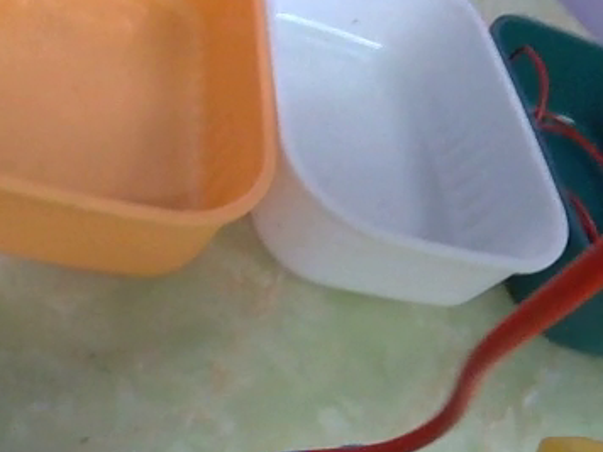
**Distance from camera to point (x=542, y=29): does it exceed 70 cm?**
Nope

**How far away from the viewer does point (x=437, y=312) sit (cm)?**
37.3 cm

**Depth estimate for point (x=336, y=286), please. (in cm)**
33.8 cm

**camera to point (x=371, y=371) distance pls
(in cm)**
32.8 cm

